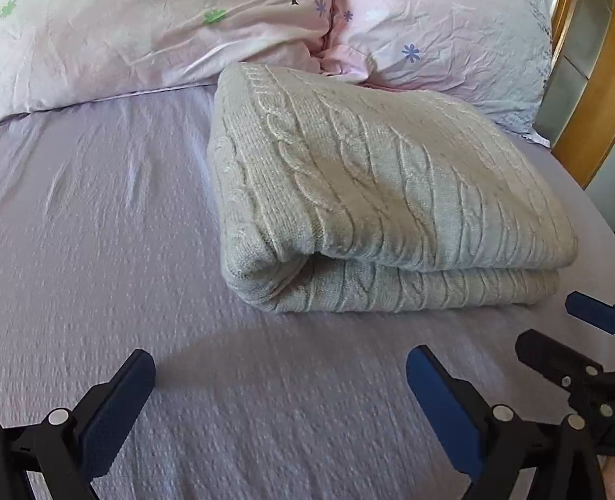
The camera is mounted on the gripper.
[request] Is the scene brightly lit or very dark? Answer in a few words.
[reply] Brightly lit
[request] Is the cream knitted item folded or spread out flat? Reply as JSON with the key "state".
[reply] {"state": "folded"}
[request] What's the distance between pixel (170, 303) and pixel (324, 388), in inches?
[reply] My estimate is 3.0 inches.
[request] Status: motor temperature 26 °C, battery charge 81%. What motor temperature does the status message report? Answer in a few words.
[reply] 26 °C
[request] Could you estimate how far pixel (408, 492) is from the camera, in inches?
[reply] I'd estimate 3.7 inches.
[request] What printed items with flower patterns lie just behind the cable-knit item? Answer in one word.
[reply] Pillows
